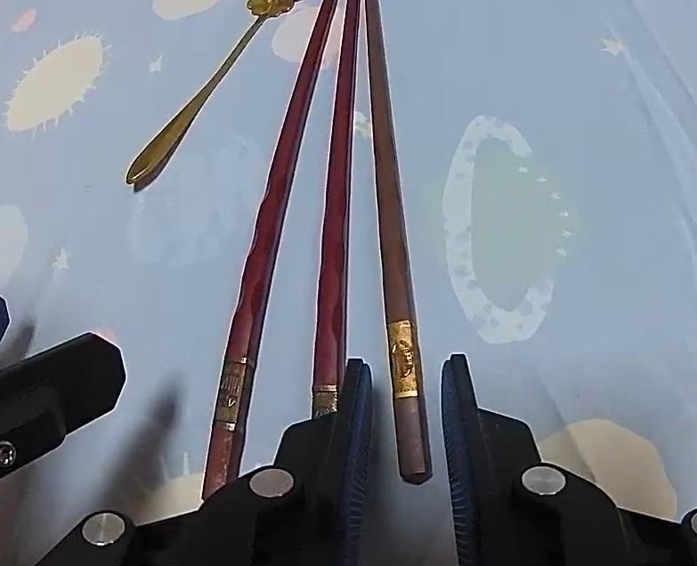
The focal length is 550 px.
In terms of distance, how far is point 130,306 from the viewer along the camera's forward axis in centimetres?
16.7

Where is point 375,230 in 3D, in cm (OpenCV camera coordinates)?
(0.8, -1.5, 15.8)

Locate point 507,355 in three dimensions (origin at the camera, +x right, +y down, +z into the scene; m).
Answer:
(0.040, 0.019, 0.134)

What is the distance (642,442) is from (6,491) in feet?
0.62

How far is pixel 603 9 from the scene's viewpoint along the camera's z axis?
0.18 m

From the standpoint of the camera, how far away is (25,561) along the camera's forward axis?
0.448ft

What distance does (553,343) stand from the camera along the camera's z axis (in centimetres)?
13.3

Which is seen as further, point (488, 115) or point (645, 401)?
point (488, 115)

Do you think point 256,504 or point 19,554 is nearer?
point 256,504

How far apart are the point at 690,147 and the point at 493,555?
14.2 cm

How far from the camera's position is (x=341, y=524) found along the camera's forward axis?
0.248ft

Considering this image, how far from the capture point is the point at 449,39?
187 mm

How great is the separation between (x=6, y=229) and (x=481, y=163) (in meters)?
0.19

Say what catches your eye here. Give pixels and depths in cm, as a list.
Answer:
- brown chopstick (388, 214): 16.0 cm
- loose tablecloth (673, 178): 14.3 cm

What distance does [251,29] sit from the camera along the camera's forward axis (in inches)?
8.46

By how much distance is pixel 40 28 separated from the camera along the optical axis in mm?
266

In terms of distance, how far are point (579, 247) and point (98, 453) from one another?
0.15 m
